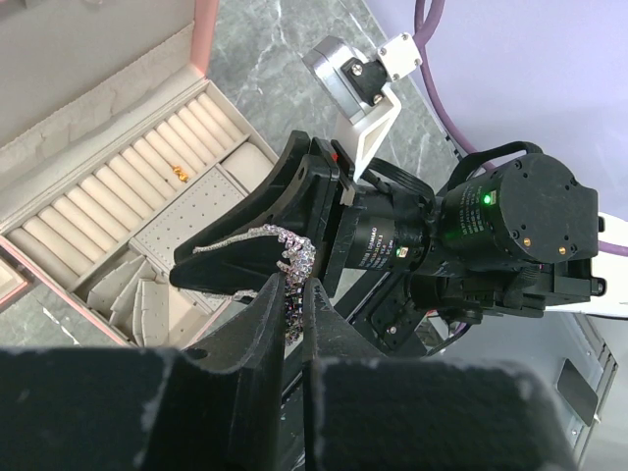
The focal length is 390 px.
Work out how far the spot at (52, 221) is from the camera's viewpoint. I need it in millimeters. The depth is 309 mm.
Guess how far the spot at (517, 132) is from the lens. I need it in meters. It's 0.624 m away.
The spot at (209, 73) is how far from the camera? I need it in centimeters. Roughly 46.2 cm from the viewpoint.
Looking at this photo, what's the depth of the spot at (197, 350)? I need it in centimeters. 7.2 cm, roughly.
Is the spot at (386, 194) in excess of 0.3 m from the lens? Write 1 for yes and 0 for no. 0
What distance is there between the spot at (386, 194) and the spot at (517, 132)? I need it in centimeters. Roughly 51.0 cm.
